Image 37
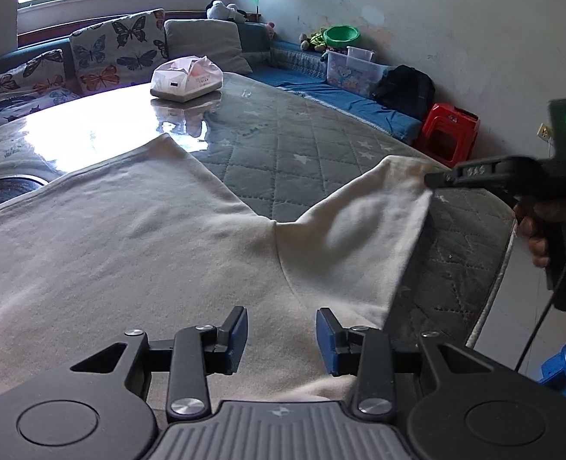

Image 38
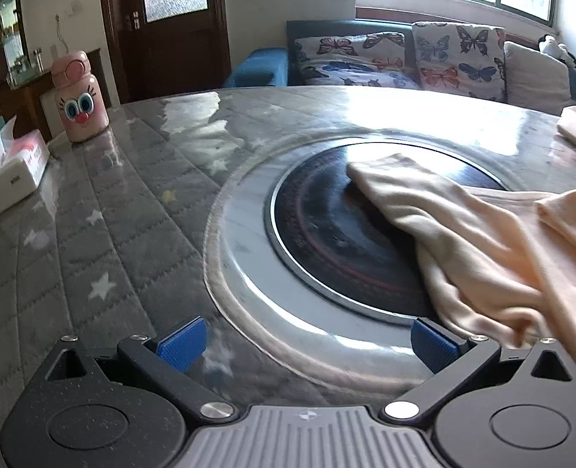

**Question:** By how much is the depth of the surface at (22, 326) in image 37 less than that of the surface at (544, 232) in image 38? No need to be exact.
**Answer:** 5 cm.

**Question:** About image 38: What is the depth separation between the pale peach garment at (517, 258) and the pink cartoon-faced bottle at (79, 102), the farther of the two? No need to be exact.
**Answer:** ~22 cm.

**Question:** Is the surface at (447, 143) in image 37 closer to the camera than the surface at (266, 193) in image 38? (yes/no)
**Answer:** No.

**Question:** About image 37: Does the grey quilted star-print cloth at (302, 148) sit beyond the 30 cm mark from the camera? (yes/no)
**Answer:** Yes.

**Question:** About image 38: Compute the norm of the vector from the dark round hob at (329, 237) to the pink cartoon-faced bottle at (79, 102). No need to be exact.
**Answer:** ~45 cm.

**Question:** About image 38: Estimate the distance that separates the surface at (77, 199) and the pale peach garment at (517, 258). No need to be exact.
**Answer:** ~40 cm.

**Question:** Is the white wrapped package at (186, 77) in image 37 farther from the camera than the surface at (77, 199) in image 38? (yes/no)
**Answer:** Yes.

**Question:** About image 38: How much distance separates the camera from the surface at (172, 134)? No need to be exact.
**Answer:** ~39 cm.

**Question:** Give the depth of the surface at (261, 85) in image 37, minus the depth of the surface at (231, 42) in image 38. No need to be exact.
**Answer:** -103 cm.

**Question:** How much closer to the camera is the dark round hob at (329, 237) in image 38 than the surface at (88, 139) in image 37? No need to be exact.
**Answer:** 14 cm.

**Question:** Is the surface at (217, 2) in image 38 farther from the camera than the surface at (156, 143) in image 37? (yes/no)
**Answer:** Yes.

